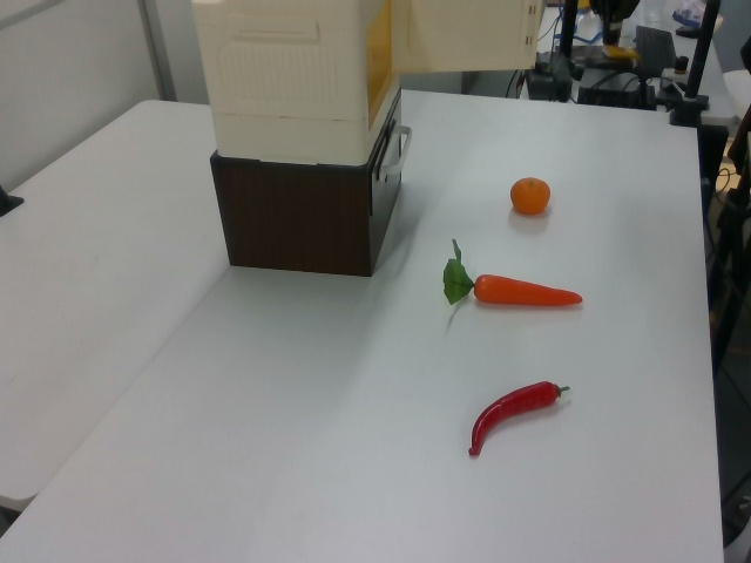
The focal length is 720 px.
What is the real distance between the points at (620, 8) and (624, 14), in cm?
2.2
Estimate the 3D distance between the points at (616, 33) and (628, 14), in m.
0.038
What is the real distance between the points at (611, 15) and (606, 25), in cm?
2.6
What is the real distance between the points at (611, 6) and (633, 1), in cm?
4.2
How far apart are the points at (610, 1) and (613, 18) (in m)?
0.026
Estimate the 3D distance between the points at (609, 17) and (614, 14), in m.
0.014
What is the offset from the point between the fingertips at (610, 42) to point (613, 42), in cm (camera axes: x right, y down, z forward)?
0.1, 0.2, -0.7
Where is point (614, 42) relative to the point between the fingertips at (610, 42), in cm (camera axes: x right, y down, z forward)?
0.4, 0.2, -0.7
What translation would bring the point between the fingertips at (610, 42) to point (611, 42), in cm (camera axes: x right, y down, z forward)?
-0.1, 0.3, -0.8
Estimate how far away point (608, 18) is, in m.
1.162
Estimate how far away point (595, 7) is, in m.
1.188
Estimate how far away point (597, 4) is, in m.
1.171
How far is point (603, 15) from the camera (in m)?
1.173
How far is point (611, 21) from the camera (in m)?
1.163
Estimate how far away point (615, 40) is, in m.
1.183
